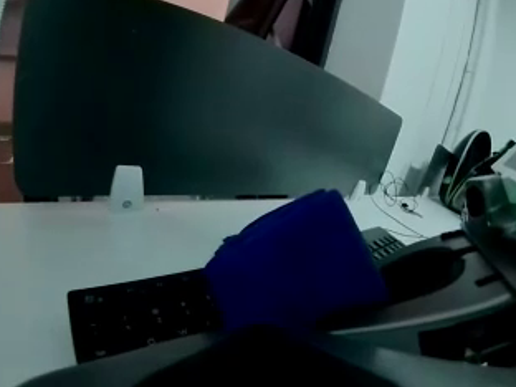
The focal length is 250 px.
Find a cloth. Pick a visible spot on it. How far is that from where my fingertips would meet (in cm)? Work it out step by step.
Where the fingertips would meet: at (280, 320), depth ≈ 11.0 cm
Cloth: at (300, 260), depth ≈ 12.6 cm
Forward = object depth - fingertip depth = 12.6 - 11.0 = 1.6 cm
Right of the fingertips ≈ 1.1 cm
Down from the fingertips ≈ -2.5 cm
Total distance = √(forward² + right² + down²) = √(1.6² + 1.1² + (-2.5)²) = 3.2 cm
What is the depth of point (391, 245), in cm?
36.0
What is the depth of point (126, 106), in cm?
25.3
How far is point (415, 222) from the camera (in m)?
0.640
